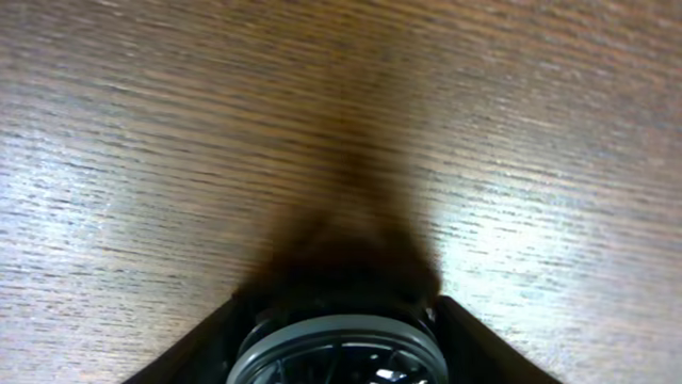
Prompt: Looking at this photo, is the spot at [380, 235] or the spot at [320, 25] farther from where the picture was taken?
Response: the spot at [380, 235]

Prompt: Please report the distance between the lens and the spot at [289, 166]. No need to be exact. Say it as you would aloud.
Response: eight centimetres

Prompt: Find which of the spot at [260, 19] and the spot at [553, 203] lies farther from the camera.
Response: the spot at [553, 203]

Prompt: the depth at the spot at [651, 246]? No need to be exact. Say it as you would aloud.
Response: nine centimetres

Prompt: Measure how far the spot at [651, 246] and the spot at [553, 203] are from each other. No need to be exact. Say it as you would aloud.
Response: three centimetres

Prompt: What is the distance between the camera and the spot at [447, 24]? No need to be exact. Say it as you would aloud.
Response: six centimetres

